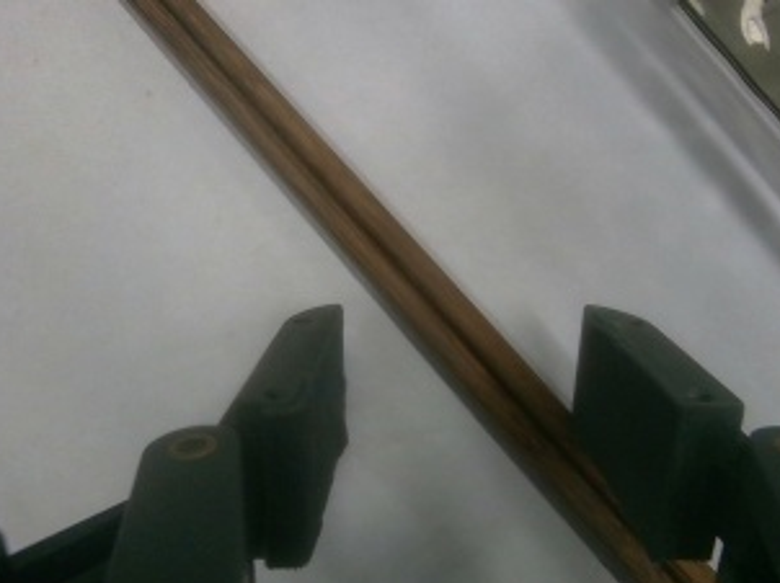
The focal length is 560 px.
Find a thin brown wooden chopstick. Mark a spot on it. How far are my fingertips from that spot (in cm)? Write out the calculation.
Where the fingertips would meet: at (454, 342), depth ≈ 11.2 cm
Thin brown wooden chopstick: at (489, 367), depth ≈ 11.1 cm
Ahead = object depth − fingertip depth = 11.1 − 11.2 = -0.1 cm
Right of the fingertips ≈ 0.7 cm
Down from the fingertips ≈ 0.5 cm
Total distance = √(ahead² + right² + down²) = √((-0.1)² + 0.7² + 0.5²) = 0.9 cm
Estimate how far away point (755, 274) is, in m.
0.123
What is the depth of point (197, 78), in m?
0.115
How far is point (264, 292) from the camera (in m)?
0.112
